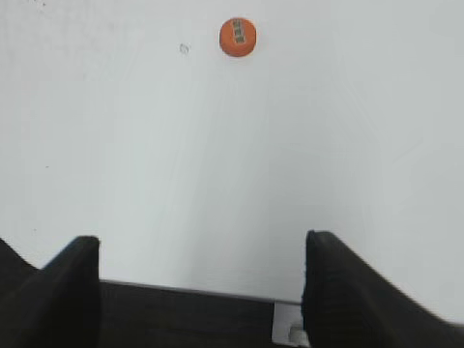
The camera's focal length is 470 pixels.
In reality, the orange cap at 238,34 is 2.9 centimetres wide.
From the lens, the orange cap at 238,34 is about 36.9 centimetres away.
